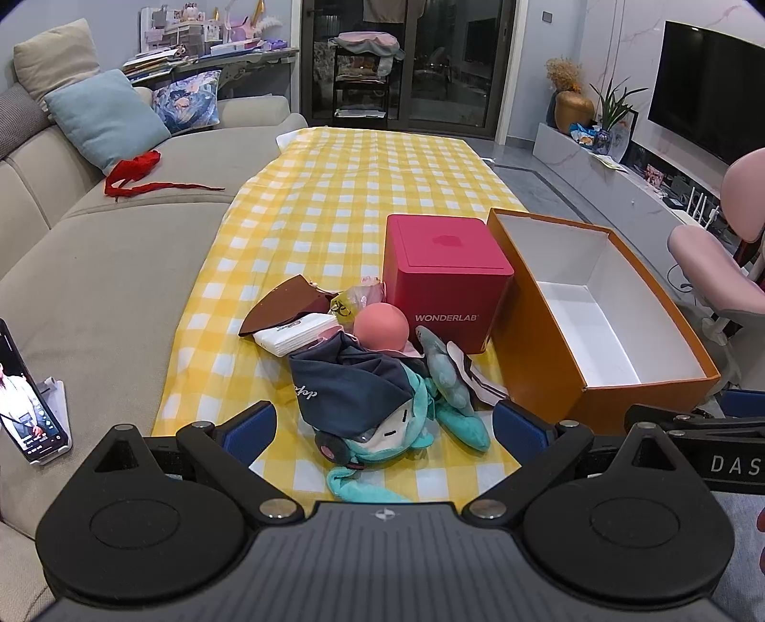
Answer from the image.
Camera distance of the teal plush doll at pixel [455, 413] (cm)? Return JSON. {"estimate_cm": 32.2}
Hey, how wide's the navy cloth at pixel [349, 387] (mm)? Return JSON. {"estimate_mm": 93}
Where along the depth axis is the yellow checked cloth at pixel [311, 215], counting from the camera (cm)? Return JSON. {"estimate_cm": 61.6}
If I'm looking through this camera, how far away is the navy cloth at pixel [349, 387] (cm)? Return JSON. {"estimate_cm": 28.6}
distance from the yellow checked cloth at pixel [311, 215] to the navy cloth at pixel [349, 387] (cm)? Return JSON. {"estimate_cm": 42.3}
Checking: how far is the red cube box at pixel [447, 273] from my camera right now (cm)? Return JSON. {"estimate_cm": 31.8}
